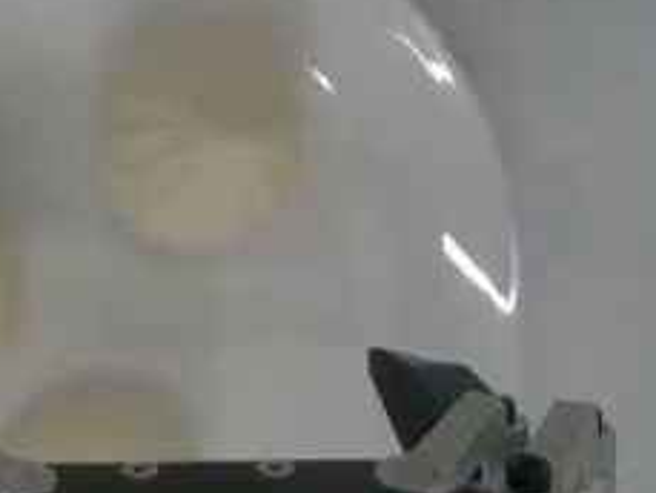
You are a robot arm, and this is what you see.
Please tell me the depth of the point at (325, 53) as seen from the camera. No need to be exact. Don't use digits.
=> Three hundred sixty millimetres.
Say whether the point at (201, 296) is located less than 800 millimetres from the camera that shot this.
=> Yes.
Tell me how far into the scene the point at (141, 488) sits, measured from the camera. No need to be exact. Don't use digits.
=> One hundred sixty millimetres.
